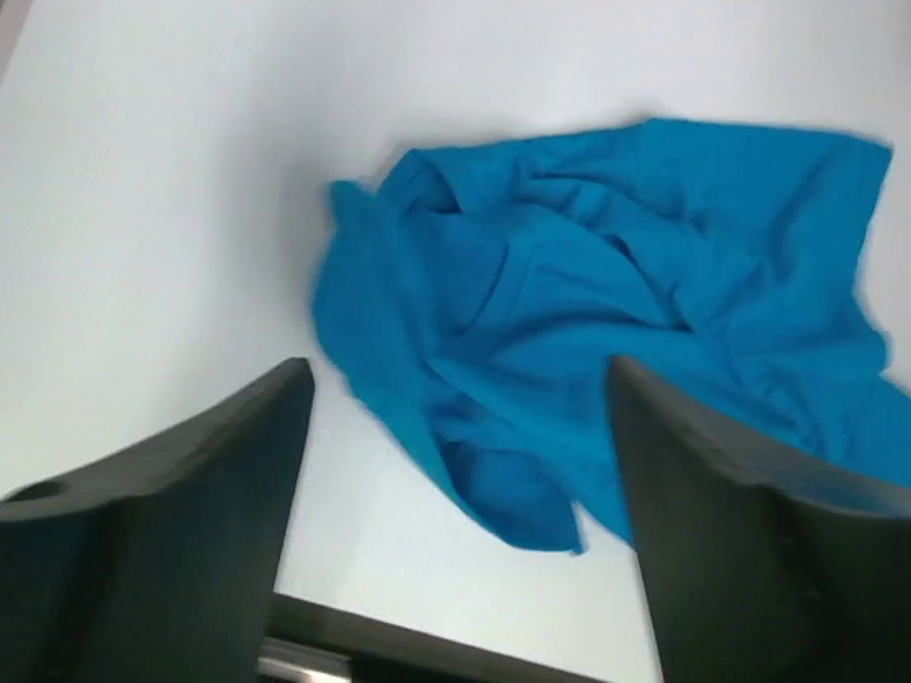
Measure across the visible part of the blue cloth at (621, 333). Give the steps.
True span ≈ 33.2 cm
Endpoints: (342, 370), (858, 303)
Span in pixels = sqrt((858 - 342)^2 + (370 - 303)^2) = 520 px
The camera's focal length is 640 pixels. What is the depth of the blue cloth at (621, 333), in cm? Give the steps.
Depth = focal length * true span / span in pixels = 640 * 33.2 / 520 = 40.9 cm
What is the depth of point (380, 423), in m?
0.38
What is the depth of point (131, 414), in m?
0.36
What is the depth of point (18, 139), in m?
0.34
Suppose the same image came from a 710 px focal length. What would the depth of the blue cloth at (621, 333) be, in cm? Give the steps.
Depth = focal length * true span / span in pixels = 710 * 33.2 / 520 = 45.3 cm
